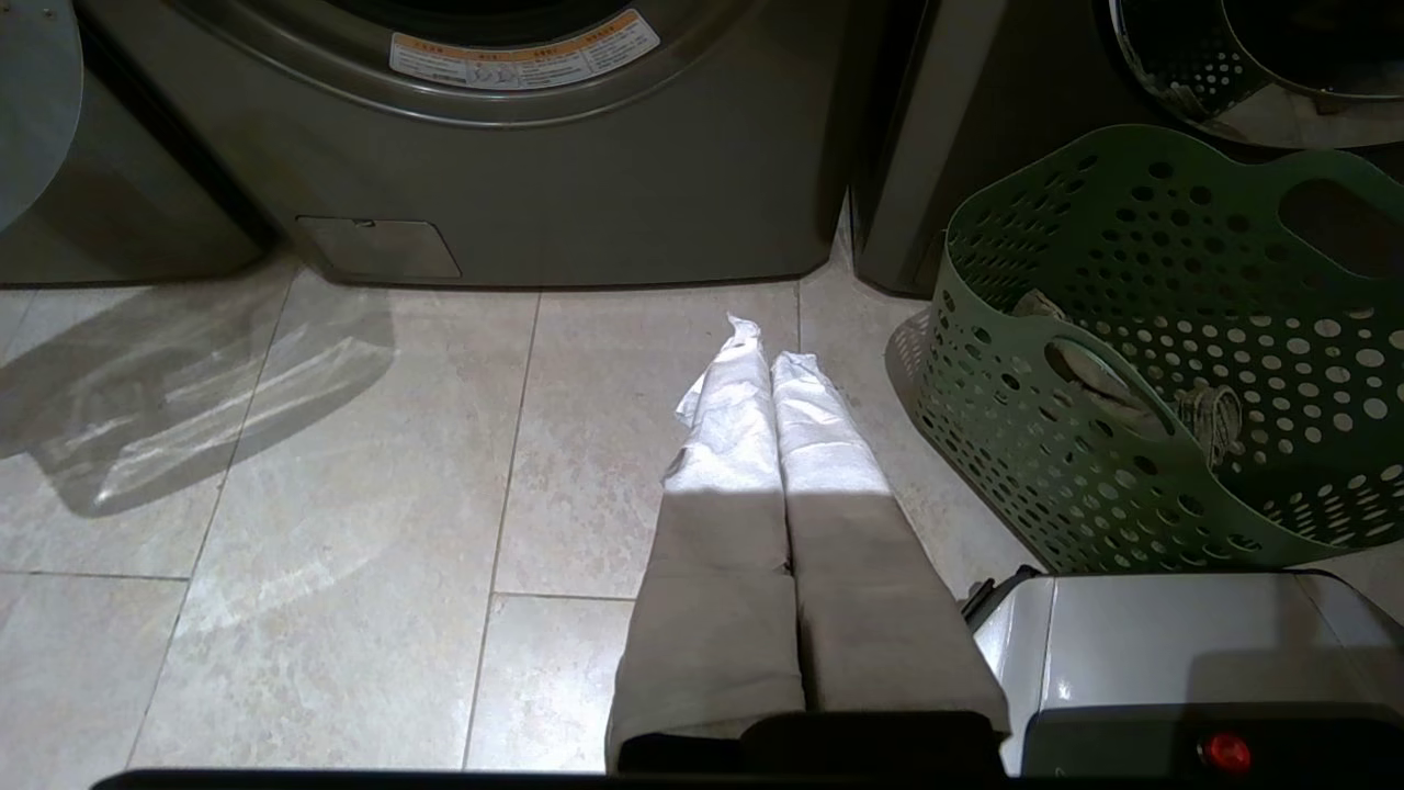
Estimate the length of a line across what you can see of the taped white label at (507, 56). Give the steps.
True size ≈ 23.4 cm
Opposite edges: (392, 68), (659, 41)
Size in pixels = √((659 − 392)² + (68 − 41)²) = 268 px
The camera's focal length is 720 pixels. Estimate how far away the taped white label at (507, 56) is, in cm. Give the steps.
Depth = focal length × true size ÷ size in pixels = 720 × 23.4 ÷ 268 = 62.9 cm
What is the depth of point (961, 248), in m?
0.632
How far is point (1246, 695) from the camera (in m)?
0.487
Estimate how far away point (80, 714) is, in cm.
72.0
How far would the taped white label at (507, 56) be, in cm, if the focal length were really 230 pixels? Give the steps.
Depth = focal length × true size ÷ size in pixels = 230 × 23.4 ÷ 268 = 20.1 cm
